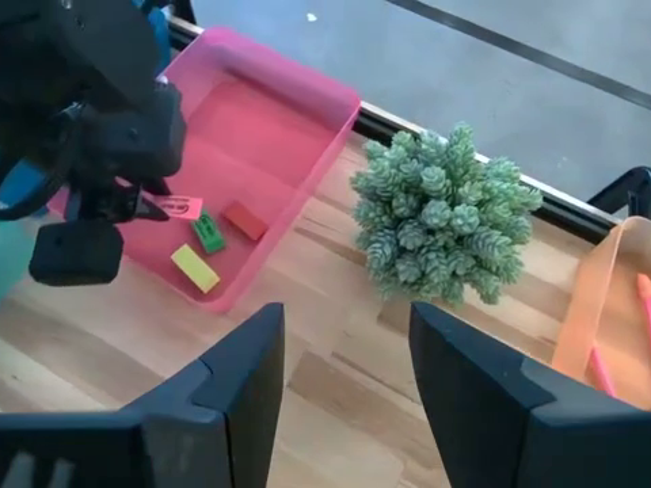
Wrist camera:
Q: Depth comparison between the spot at (x=269, y=408) and the spot at (x=404, y=76): which is farther?
A: It would be the spot at (x=404, y=76).
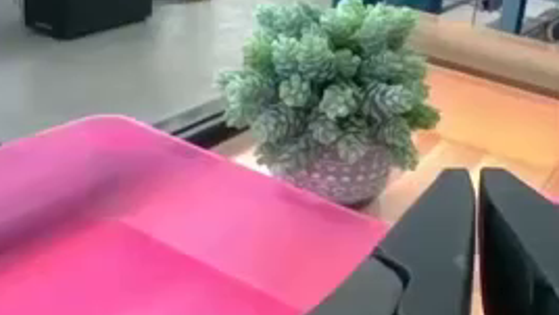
Q: Depth comparison between the spot at (x=138, y=295) and the spot at (x=165, y=78): which is farther?
A: It would be the spot at (x=165, y=78).
